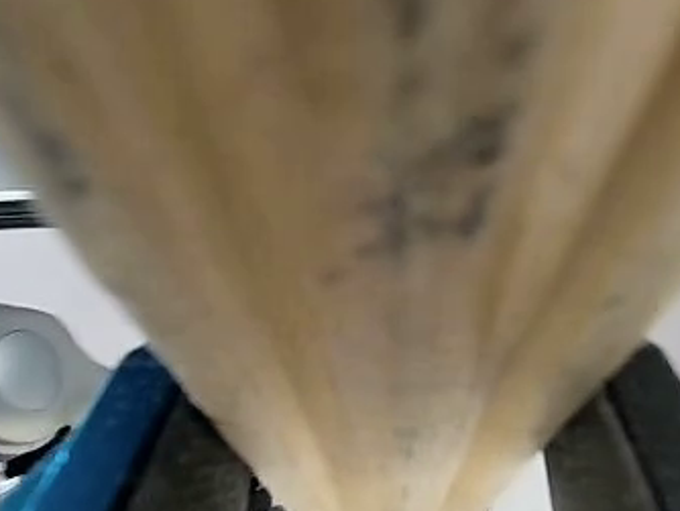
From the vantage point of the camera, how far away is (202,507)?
72mm

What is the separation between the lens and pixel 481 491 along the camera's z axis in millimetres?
84

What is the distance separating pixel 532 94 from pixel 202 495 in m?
0.056

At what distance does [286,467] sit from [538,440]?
0.032m

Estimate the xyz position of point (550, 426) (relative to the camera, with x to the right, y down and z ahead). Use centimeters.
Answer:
(2.5, 2.0, 7.0)

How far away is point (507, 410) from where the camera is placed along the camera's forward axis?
6.6 cm

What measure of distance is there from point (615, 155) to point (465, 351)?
23 mm

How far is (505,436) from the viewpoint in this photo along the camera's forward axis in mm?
70

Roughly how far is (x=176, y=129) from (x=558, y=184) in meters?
0.031

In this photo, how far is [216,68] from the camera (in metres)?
0.047

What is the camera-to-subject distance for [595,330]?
5.9 centimetres

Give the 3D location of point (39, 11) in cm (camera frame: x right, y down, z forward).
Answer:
(-2.0, -1.7, 4.6)

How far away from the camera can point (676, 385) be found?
0.062 metres

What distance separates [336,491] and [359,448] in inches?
0.53

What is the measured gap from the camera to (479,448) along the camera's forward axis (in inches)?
2.82

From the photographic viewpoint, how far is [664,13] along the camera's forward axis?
0.141ft

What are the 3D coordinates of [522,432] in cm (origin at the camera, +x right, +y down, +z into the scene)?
(2.1, 2.1, 7.0)
